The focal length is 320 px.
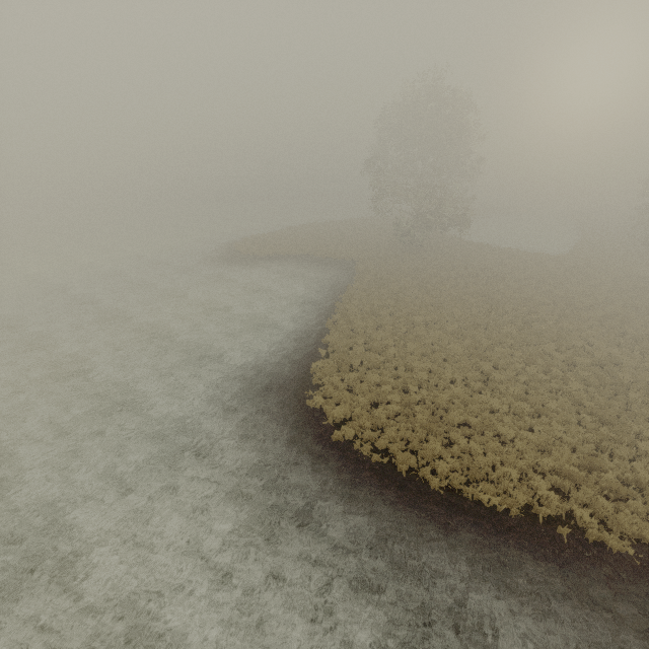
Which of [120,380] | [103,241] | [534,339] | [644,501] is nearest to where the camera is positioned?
[644,501]

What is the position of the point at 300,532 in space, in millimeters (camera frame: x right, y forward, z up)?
(-772, 10516, -6753)

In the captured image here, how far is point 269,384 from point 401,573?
33.2 ft

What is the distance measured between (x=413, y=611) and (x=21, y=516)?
13042mm

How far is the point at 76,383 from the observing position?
17531 mm

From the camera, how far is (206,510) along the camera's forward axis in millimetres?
11227

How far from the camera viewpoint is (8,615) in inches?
345

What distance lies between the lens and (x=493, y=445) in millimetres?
12820

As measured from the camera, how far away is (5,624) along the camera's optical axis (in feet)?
28.2

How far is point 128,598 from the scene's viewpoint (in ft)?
29.7

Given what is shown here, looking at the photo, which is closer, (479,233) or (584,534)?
(584,534)

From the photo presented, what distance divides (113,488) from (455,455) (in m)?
13.1

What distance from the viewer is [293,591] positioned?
30.0 feet

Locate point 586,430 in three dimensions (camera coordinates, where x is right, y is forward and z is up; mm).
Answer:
(11221, 13891, -4536)

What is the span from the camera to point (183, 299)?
1091 inches

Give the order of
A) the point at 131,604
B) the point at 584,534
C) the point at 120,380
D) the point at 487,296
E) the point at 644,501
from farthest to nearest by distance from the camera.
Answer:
the point at 487,296
the point at 120,380
the point at 644,501
the point at 584,534
the point at 131,604

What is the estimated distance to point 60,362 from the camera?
1930cm

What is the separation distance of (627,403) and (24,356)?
33455 millimetres

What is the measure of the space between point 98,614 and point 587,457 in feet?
54.7

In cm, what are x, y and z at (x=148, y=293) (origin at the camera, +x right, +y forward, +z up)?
(-1561, 2880, 274)

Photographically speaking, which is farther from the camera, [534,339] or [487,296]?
[487,296]

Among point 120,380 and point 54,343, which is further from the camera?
point 54,343
